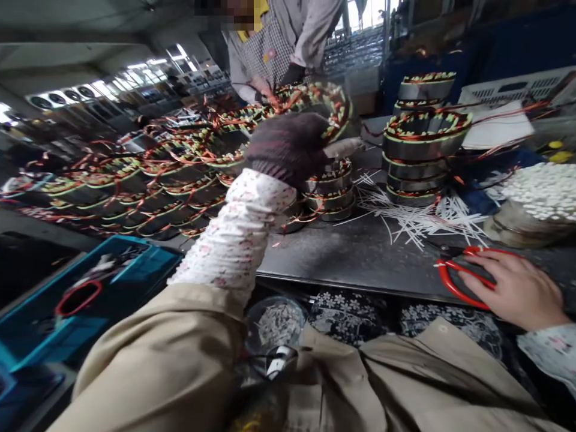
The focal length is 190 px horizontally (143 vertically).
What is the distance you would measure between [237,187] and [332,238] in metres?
0.279

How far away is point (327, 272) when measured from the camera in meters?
0.365

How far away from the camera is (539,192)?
200mm

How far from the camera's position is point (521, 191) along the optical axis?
8.50 inches

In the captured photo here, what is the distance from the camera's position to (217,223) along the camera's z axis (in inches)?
9.07

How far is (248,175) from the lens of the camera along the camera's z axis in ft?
0.688

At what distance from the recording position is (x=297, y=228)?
0.467 metres

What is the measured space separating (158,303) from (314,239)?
30.5 cm

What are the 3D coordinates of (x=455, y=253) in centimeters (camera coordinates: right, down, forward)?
(30.0, 8.9, 30.4)

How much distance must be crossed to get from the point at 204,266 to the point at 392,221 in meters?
0.372

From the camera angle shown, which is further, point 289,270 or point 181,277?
point 289,270

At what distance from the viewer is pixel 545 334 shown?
183 millimetres

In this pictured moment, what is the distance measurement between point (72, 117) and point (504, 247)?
250.27 inches

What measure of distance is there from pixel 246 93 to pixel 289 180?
3.303ft

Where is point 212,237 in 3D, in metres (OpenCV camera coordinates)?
(-0.084, 0.032, 0.224)

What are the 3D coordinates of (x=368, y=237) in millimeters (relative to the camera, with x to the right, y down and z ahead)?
(175, 62, 389)

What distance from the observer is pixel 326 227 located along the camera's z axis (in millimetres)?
449

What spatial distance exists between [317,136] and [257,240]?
0.168m

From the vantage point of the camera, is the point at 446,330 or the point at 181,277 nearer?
the point at 181,277

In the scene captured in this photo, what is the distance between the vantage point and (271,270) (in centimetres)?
41.7
